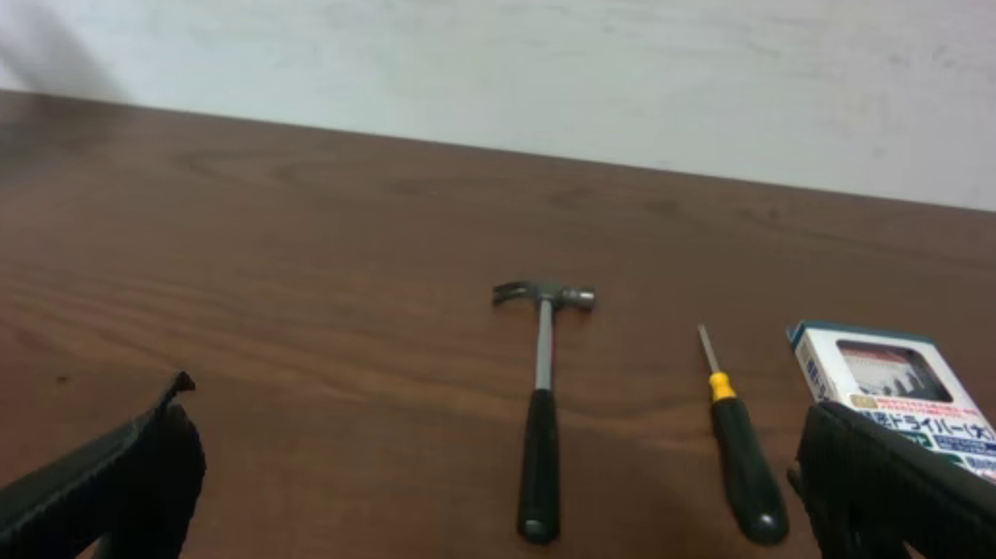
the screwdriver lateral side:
right
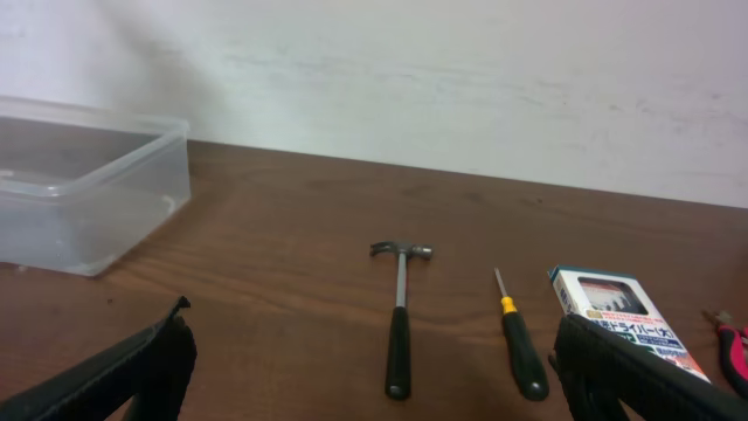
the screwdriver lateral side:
right
